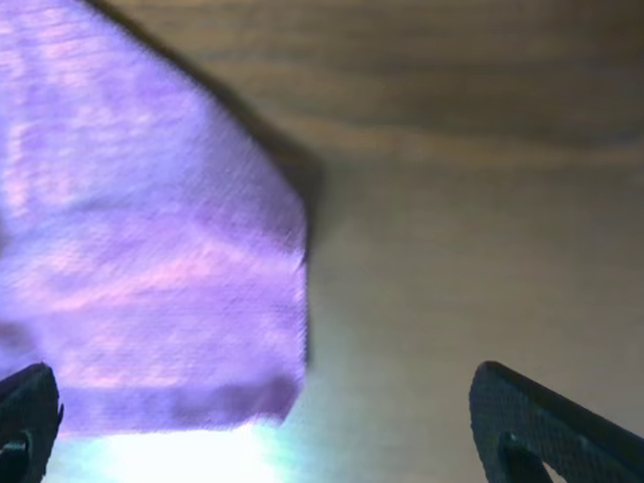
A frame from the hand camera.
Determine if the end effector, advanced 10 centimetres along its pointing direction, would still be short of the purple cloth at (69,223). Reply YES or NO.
YES
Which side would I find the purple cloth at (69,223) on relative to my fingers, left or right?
left
